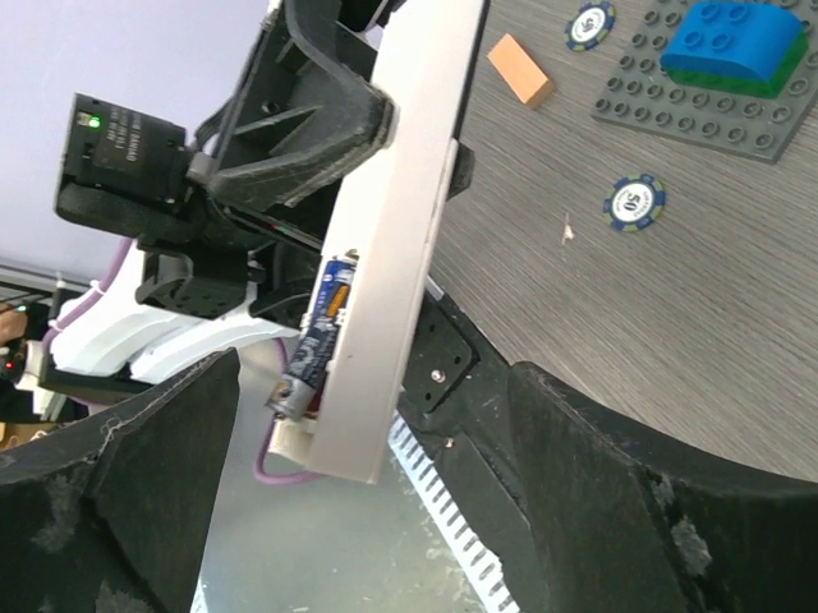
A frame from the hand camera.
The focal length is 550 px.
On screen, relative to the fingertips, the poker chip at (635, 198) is higher.
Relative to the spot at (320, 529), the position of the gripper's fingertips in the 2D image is higher.
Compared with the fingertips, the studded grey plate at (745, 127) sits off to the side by 21.4 cm right.
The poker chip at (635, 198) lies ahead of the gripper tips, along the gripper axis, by 20.6 cm.
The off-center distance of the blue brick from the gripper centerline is 19.3 cm right.
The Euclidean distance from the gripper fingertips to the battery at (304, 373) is 1.8 cm.
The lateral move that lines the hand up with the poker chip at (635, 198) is 17.0 cm right.
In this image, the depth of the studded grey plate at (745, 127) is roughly 31.7 cm.
